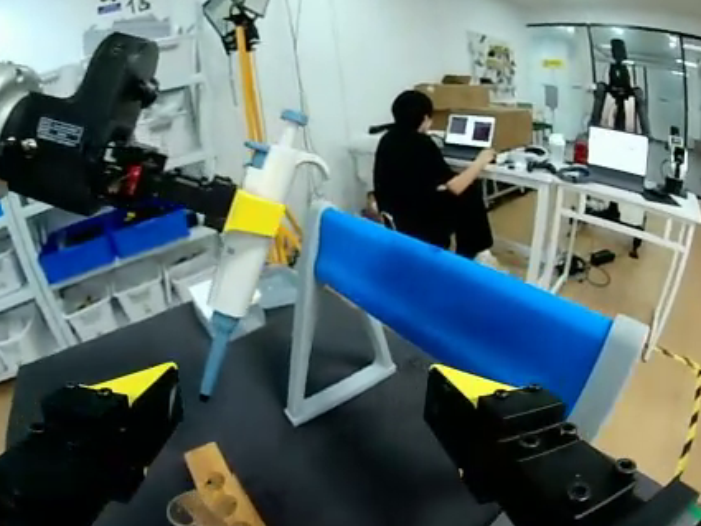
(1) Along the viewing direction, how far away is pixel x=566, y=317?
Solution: Around 15.1 centimetres.
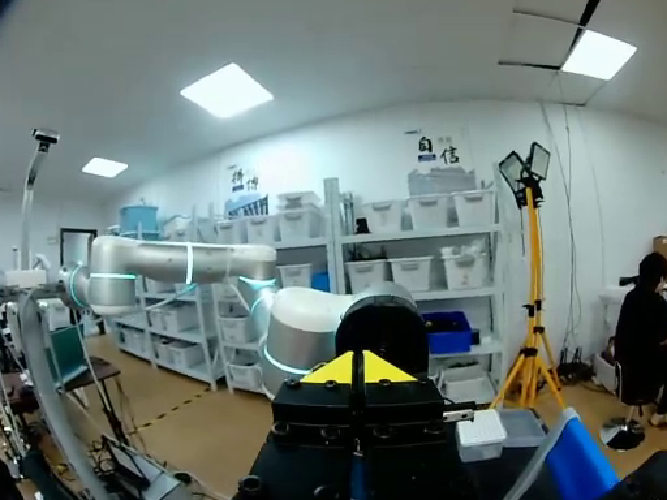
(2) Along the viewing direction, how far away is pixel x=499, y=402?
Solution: Around 146.0 centimetres.
